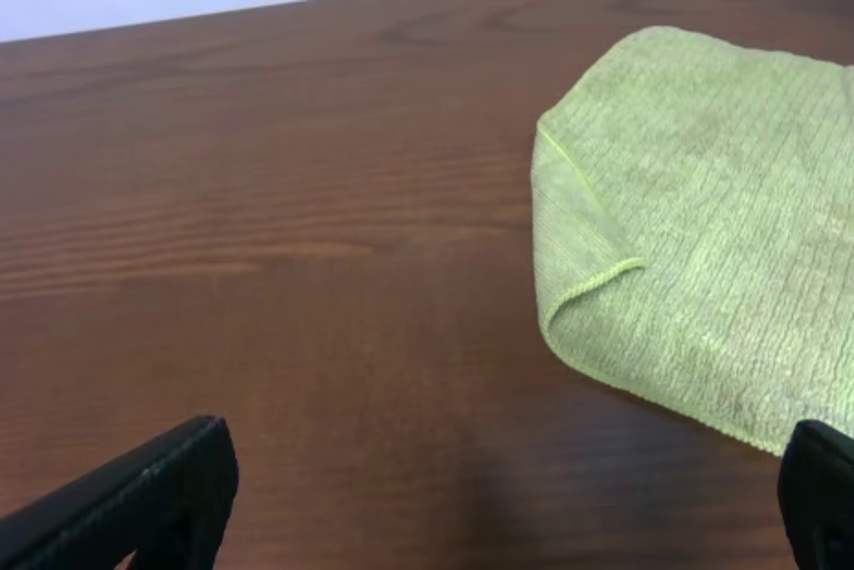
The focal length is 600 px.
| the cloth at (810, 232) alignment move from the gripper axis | 16 centimeters right, 6 centimeters down |
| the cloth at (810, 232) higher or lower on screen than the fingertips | higher |
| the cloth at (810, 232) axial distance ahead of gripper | 20 centimeters |
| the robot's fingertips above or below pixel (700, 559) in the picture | above |
